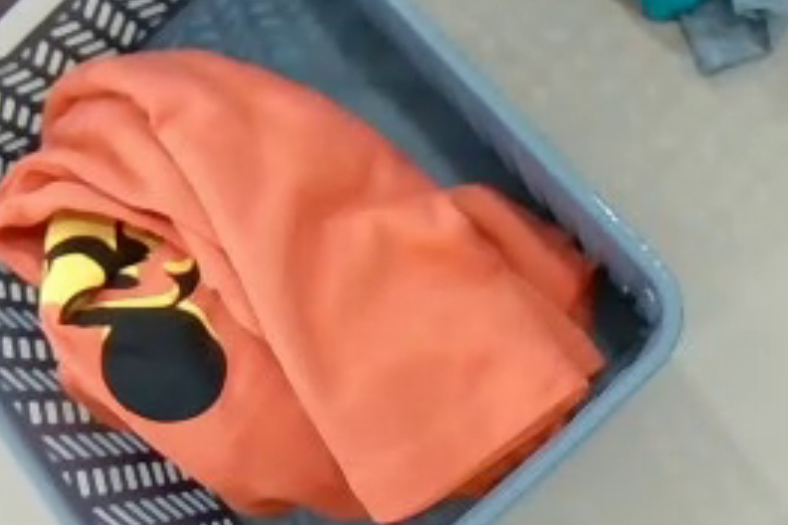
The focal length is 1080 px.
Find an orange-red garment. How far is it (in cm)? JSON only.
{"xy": [323, 299], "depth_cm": 39.8}
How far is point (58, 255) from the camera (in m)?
0.406
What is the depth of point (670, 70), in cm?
49.2
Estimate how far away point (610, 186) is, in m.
0.487
